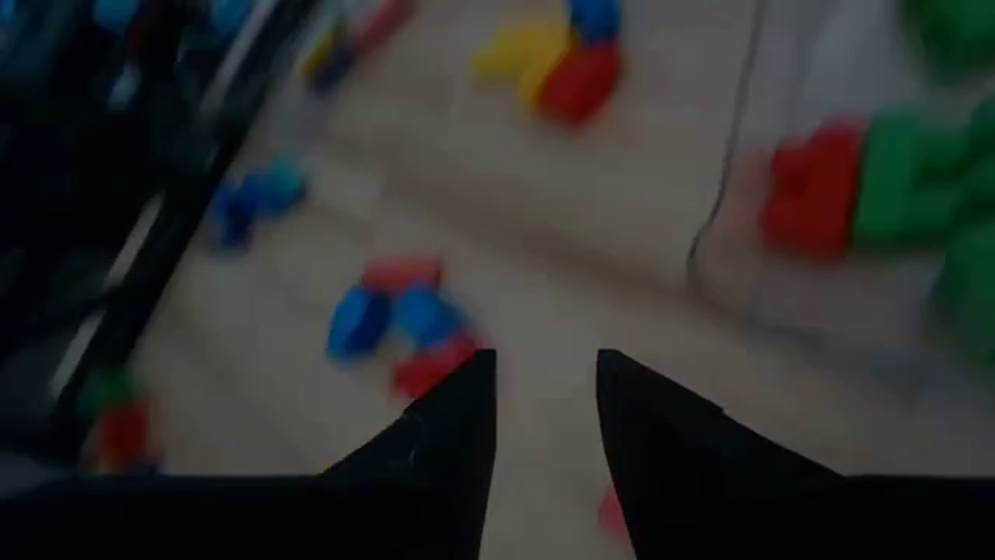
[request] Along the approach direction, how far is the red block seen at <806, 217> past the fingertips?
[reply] Close to 0.147 m.
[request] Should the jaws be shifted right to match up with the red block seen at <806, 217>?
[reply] Yes
